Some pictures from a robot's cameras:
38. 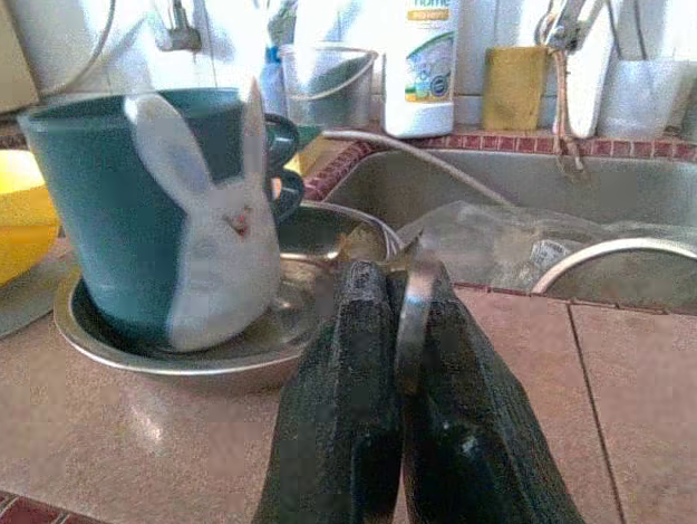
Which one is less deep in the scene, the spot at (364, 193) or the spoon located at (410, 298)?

the spoon located at (410, 298)

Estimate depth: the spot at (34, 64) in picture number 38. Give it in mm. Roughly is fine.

I'd say 705mm.

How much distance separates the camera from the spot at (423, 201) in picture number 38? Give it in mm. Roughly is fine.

Its depth is about 522mm.

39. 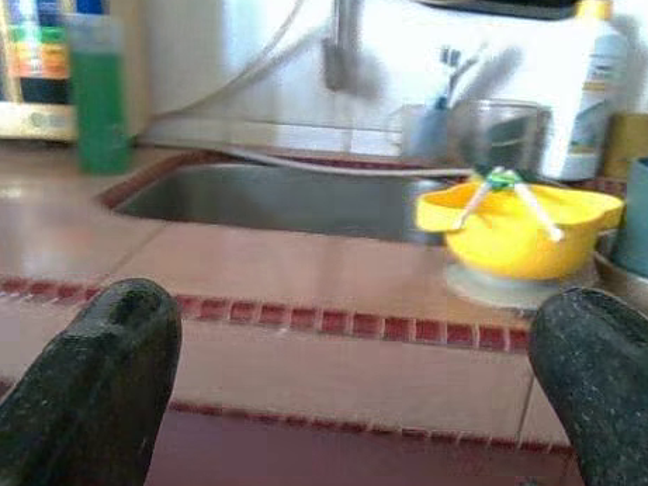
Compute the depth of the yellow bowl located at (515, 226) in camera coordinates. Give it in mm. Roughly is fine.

357mm from the camera.

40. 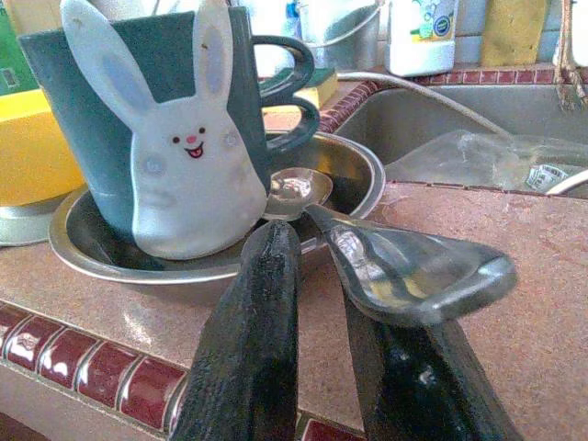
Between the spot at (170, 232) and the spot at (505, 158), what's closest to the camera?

The spot at (170, 232), it seems.

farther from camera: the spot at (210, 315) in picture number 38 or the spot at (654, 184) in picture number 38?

The spot at (654, 184) in picture number 38 is more distant.

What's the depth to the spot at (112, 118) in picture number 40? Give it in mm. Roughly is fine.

119mm.

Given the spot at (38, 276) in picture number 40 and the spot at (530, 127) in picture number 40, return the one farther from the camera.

I'd go with the spot at (530, 127) in picture number 40.

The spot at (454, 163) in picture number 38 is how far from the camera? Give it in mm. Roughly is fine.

About 515mm from the camera.

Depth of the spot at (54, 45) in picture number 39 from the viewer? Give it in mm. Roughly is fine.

That's 687mm.

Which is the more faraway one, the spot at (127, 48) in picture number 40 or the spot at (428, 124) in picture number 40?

That's the spot at (428, 124) in picture number 40.

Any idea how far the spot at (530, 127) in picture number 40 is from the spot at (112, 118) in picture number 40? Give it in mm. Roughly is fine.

~485mm

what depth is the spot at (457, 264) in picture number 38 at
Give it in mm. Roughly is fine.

It's 459mm away.

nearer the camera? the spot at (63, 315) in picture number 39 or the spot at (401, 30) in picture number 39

That's the spot at (63, 315) in picture number 39.

